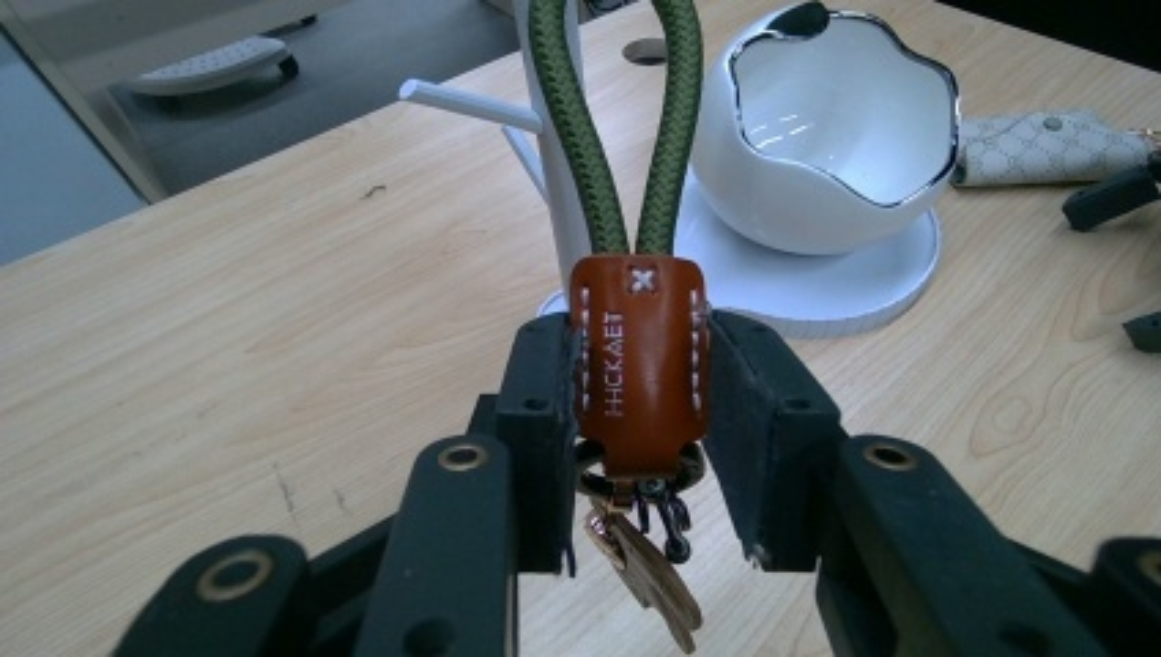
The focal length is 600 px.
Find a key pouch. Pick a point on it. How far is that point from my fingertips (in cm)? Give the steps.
Where the fingertips would meet: pixel (631, 368), depth ≈ 11.4 cm
Key pouch: pixel (639, 307), depth ≈ 9.9 cm
Ahead = object depth - fingertip depth = 9.9 - 11.4 = -1.5 cm
Right of the fingertips ≈ 0.0 cm
Down from the fingertips ≈ -1.1 cm
Distance = √(ahead² + right² + down²) = √((-1.5)² + 0.0² + (-1.1)²) = 1.9 cm
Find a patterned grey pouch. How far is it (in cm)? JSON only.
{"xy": [1041, 146], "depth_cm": 36.4}
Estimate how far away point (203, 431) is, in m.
0.30
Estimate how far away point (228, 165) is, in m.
1.46
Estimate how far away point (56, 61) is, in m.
1.12
